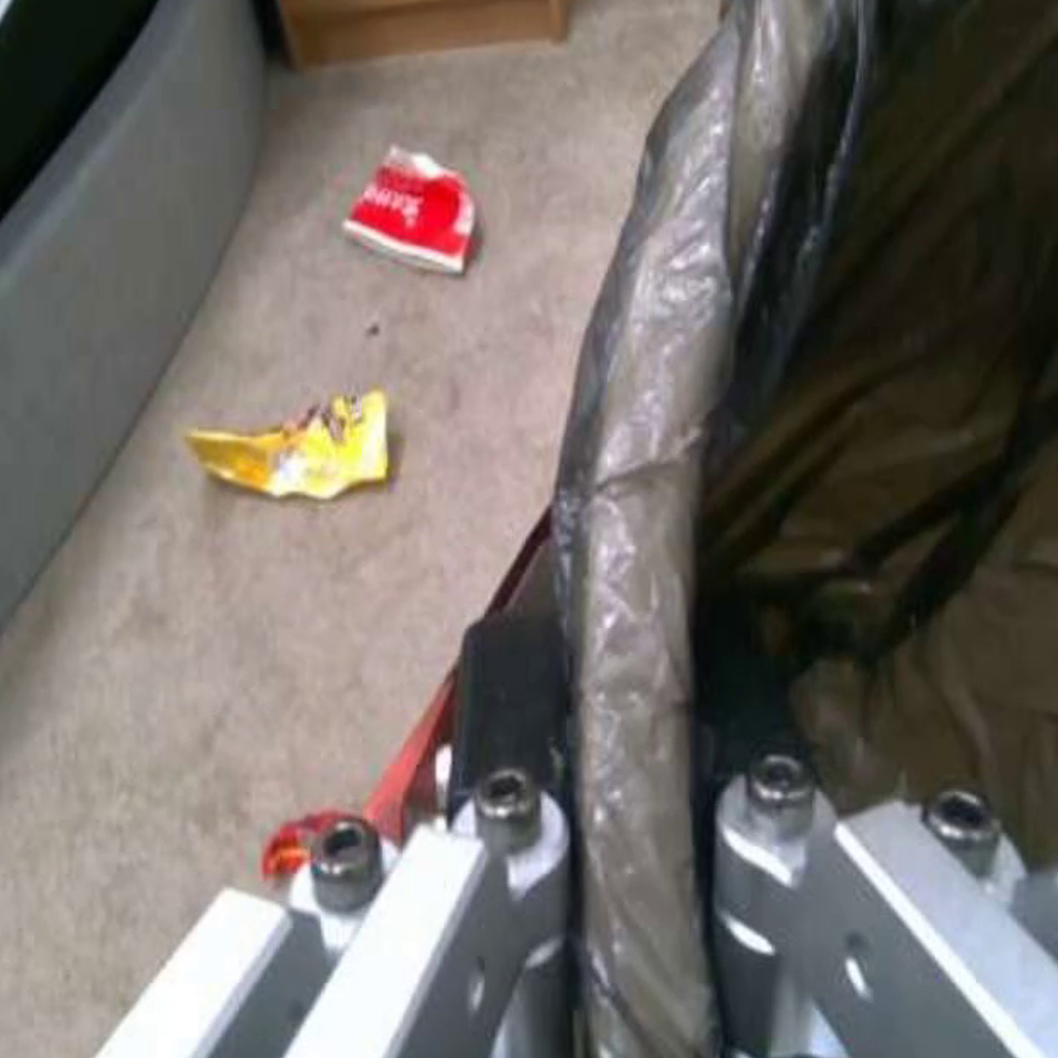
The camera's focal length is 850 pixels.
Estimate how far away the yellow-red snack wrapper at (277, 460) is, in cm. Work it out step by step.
True size ≈ 18.0 cm
Edges: (214, 475), (386, 435)
Size in pixels = √((386 - 214)² + (475 - 435)²) = 177 px
Depth = focal length × true size / size in pixels = 850 × 18.0 / 177 = 86.4 cm
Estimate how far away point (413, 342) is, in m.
0.95
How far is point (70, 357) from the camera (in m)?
0.82
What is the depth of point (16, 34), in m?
0.73
